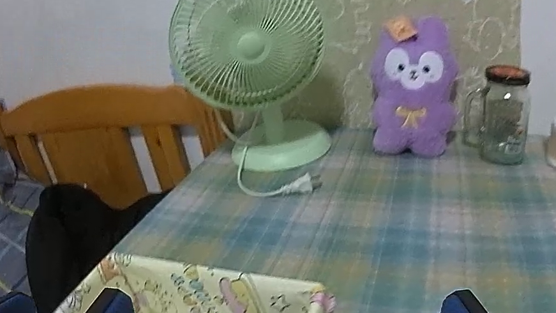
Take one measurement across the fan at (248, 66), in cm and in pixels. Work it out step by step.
Actual span ≈ 20.0 cm
Endpoints: (176, 71), (320, 62)
Span in the image = √((320 − 176)² + (71 − 62)²) = 144 px
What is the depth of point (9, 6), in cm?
84.8
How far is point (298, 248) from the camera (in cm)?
45.1
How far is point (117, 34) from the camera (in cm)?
78.6
